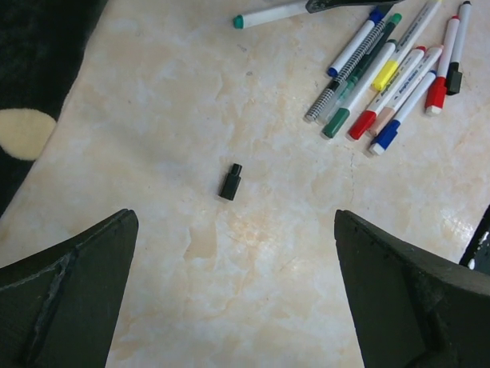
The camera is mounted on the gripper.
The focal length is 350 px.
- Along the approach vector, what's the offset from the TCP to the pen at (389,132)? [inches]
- roughly 6.8 inches
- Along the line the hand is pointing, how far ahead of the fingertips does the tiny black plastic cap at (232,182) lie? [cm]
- roughly 11.7 centimeters
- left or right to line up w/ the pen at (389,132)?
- right
